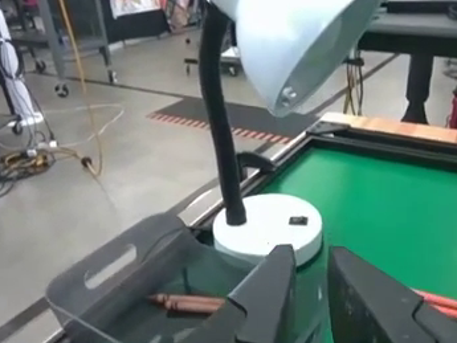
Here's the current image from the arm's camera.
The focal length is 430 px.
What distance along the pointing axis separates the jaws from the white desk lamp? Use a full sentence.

Projected onto the approach axis, the distance from the fingertips to the white desk lamp comes to 22.2 cm.

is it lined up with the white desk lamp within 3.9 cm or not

No.

